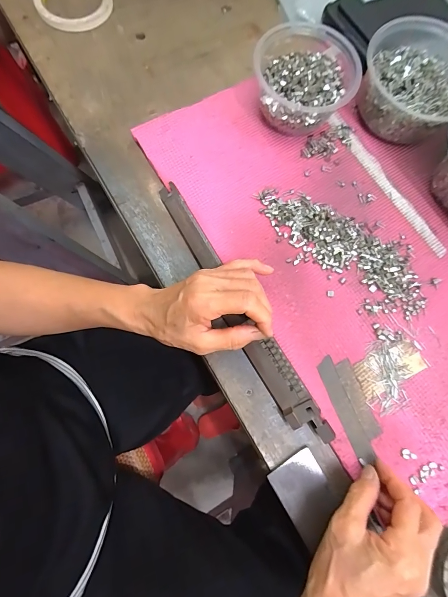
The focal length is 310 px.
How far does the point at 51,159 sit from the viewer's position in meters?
0.792

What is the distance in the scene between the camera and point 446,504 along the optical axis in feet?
0.982

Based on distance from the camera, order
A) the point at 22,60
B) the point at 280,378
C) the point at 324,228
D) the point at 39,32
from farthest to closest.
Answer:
the point at 22,60 > the point at 39,32 > the point at 324,228 > the point at 280,378

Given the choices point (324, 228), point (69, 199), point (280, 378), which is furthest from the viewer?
point (69, 199)

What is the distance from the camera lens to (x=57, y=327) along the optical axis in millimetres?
325

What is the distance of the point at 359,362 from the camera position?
32.7 centimetres

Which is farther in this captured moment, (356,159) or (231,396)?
(356,159)

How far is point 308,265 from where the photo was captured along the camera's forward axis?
34.7 cm

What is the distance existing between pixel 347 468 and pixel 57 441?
0.972 ft

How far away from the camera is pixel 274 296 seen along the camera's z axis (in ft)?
1.104

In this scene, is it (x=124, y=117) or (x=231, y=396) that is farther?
(x=124, y=117)

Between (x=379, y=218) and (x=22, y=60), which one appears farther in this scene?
(x=22, y=60)

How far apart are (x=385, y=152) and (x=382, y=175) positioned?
0.108 feet

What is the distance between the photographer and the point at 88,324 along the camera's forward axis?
1.059 feet

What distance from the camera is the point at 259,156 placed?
375mm

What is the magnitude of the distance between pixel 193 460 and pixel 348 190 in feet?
2.838

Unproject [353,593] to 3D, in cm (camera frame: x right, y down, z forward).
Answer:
(9.3, 21.3, 22.5)

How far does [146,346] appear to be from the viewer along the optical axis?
52.6 centimetres

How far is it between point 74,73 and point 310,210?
1.096 feet

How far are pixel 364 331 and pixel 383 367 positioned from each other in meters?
0.041

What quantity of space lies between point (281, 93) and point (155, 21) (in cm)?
22.6

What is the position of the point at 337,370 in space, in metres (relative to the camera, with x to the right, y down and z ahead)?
(0.118, 0.075, 0.323)

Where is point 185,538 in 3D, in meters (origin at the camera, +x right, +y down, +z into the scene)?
(-0.057, 0.351, 0.455)
